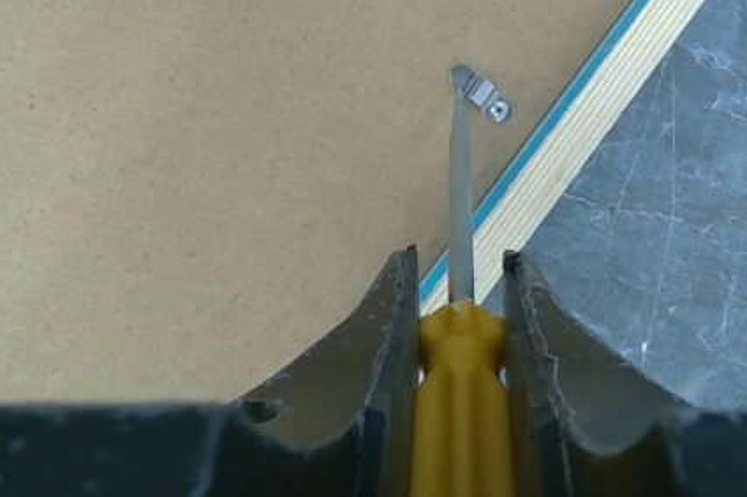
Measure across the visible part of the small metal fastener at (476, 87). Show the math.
True size ≈ 2.2 cm
Edge pixels: (453, 67), (509, 116)
Size in pixels = sqrt((509 - 453)^2 + (116 - 67)^2) = 74 px
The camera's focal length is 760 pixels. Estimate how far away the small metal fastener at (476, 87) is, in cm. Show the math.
Depth = focal length * true size / size in pixels = 760 * 2.2 / 74 = 22.6 cm
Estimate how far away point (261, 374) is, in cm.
20.6
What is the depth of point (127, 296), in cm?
19.2
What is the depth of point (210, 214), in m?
0.197
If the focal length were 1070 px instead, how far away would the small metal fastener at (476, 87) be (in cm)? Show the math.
Depth = focal length * true size / size in pixels = 1070 * 2.2 / 74 = 31.8 cm
